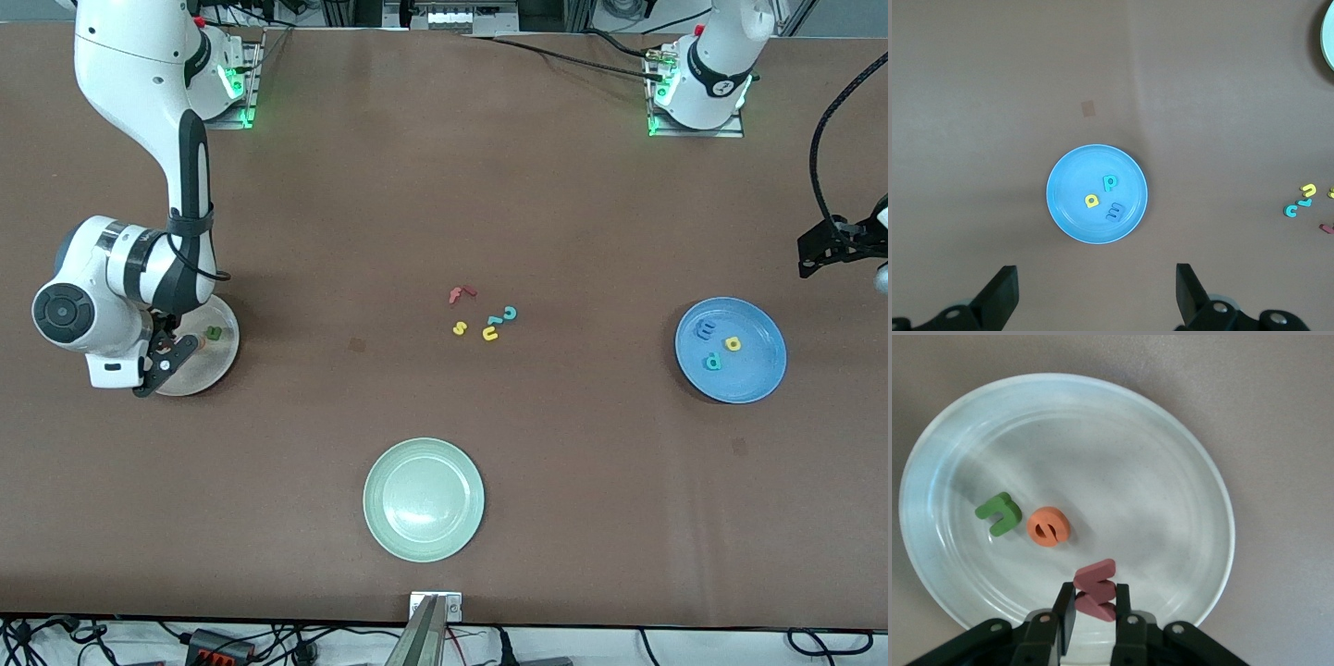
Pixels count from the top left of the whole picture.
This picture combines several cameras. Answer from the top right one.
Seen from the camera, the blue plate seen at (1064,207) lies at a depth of 54.1 centimeters.
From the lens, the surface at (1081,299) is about 57.1 centimeters away.
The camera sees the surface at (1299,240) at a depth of 55.1 centimeters.
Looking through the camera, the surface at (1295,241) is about 55.2 centimeters away.
